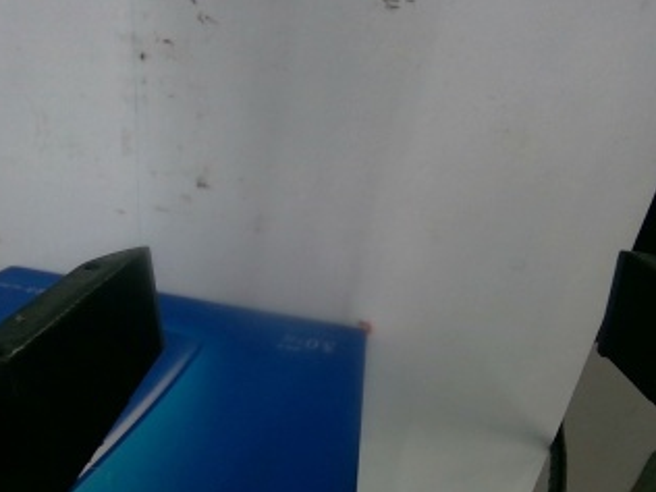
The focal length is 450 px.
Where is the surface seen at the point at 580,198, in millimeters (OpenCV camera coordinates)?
(143, -27, 253)

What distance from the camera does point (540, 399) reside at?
0.302 metres

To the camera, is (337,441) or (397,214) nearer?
(337,441)

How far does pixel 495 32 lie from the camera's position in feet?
0.748

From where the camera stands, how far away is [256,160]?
0.264 metres

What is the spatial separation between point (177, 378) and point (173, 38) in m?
0.180

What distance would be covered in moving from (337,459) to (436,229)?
140 millimetres

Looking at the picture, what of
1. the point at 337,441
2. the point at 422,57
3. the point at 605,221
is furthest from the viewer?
the point at 605,221

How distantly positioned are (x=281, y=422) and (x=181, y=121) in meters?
0.173

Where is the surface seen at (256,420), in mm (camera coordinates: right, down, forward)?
(-33, 81, 210)

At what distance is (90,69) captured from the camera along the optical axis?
0.835ft

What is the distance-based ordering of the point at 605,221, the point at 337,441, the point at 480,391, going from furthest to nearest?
the point at 480,391
the point at 605,221
the point at 337,441

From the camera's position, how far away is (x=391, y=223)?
26.9cm

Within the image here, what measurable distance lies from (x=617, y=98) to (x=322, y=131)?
157 millimetres

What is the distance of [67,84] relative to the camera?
10.18 inches

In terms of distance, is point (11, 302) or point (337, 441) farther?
point (11, 302)

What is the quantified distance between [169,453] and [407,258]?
165 mm

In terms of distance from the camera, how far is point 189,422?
20.3 cm

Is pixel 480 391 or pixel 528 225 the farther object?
pixel 480 391

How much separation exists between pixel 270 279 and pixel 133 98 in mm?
133

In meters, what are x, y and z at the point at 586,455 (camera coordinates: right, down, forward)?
(0.639, 0.519, 1.094)

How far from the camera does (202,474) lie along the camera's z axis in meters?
0.180

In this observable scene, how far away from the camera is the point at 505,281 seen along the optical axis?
27.5 centimetres
